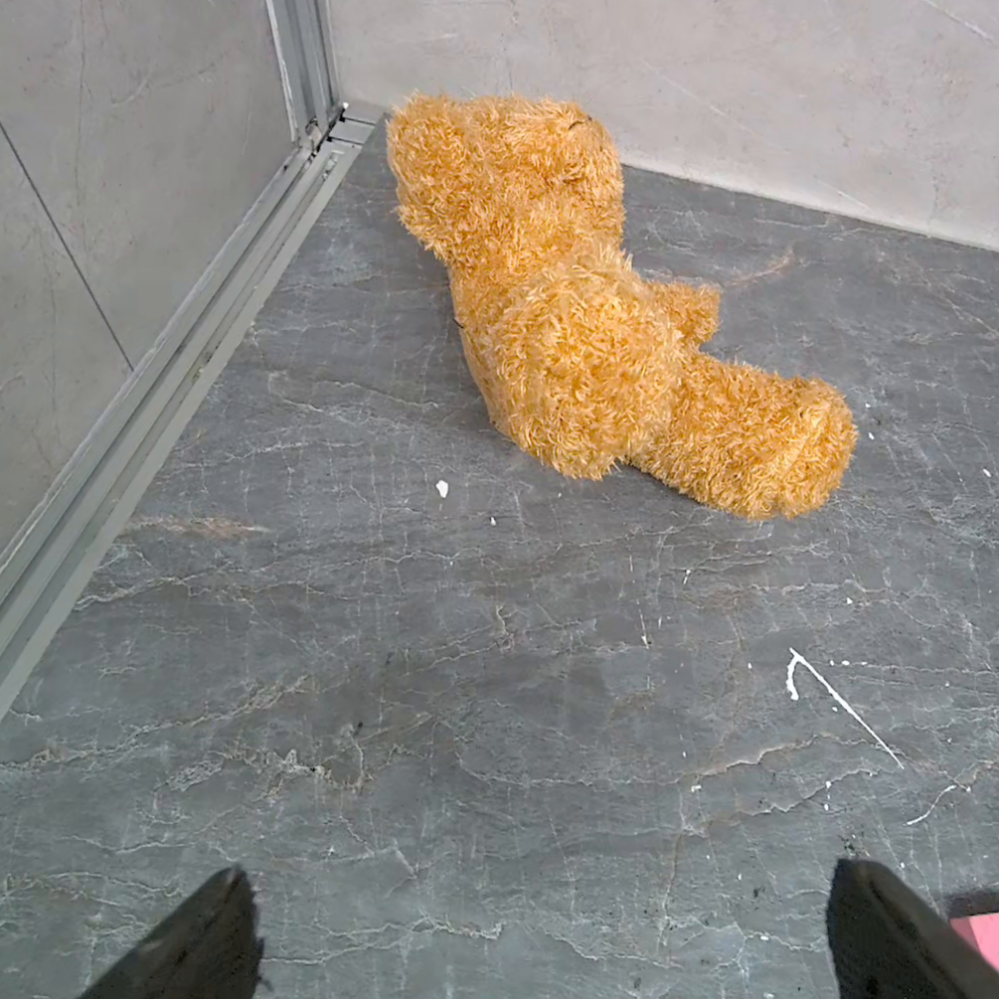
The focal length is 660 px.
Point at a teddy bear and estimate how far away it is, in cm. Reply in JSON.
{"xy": [600, 385], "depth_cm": 22.0}
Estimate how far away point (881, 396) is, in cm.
42.6
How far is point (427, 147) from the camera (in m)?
0.289
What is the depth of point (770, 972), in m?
0.264
